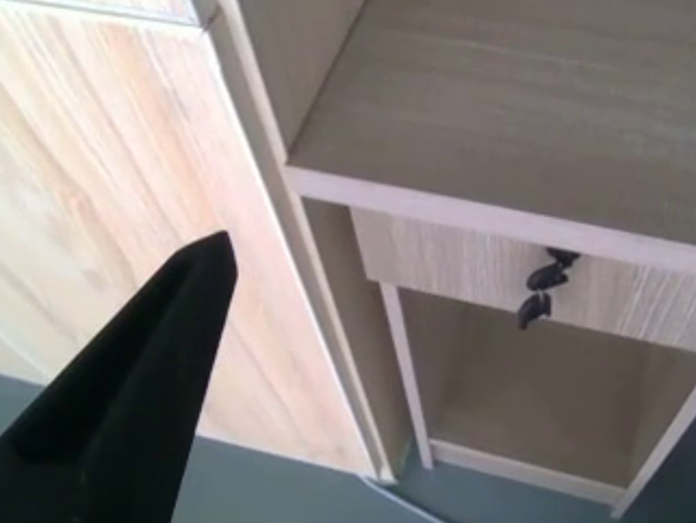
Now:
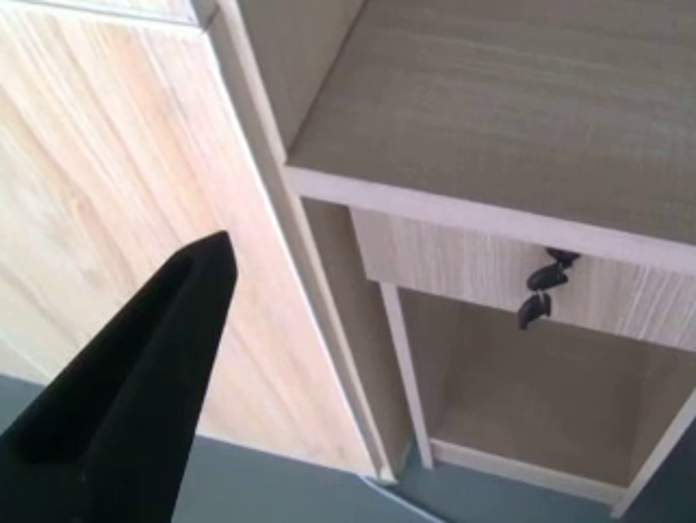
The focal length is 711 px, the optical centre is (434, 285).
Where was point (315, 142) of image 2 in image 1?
[316, 142]
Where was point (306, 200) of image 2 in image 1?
[307, 200]
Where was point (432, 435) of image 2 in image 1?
[432, 435]
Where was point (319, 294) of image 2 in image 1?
[320, 294]
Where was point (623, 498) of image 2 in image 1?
[622, 498]
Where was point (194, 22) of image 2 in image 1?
[194, 23]
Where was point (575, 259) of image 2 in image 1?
[575, 259]
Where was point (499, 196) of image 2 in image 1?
[500, 196]
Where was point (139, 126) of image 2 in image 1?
[140, 126]
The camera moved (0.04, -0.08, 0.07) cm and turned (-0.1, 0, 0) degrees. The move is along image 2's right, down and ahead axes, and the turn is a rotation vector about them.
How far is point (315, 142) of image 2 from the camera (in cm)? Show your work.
Same point in image 1: (316, 142)
Lens distortion: small
Corrected for the turn = (316, 142) rotated by (0.1, 0, 0) degrees = (316, 141)
Parallax in x = 316 − 315 = 1 px, too small to triangulate
Depth ≈ 45.0 cm
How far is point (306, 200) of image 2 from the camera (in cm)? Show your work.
Same point in image 1: (307, 200)
Lens distortion: small
Corrected for the turn = (307, 200) rotated by (0.1, 0, 0) degrees = (307, 199)
Parallax in x = 307 − 306 = 1 px, too small to triangulate
Depth ≈ 48.2 cm
